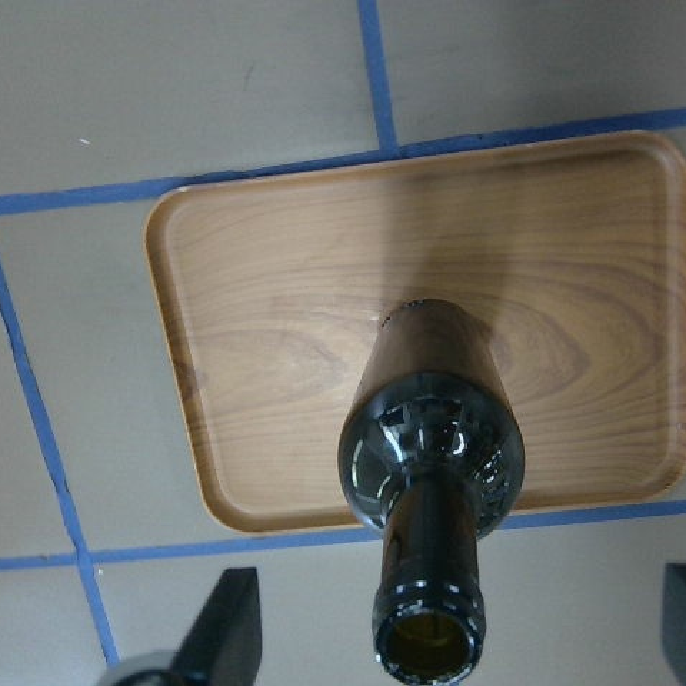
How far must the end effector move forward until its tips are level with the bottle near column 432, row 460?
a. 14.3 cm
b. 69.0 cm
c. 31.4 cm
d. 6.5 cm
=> d
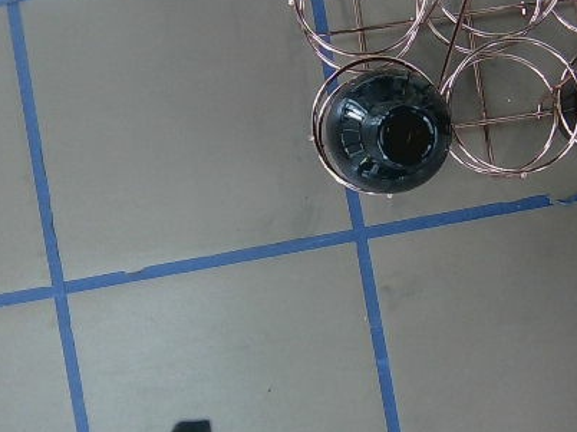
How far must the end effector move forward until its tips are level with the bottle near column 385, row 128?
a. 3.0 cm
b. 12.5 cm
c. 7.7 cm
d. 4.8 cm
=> b
